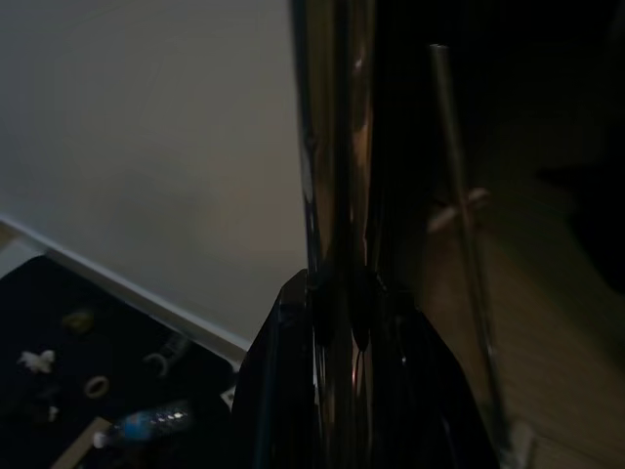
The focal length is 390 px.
The image puts point (568,303) at a depth of 940 mm.
The scene depth at point (142,289) is 942 mm.
Checking point (180,429) against point (156,317), the farther from the camera turns out to be point (156,317).
From the viewpoint of this photo, point (42,415) is 811 mm away.
The straight-line distance between point (142,289) and point (180,429) is 337 mm.
The depth of point (545,327) is 900 mm.
From where the picture was taken, point (170,356) is about 883 mm away.
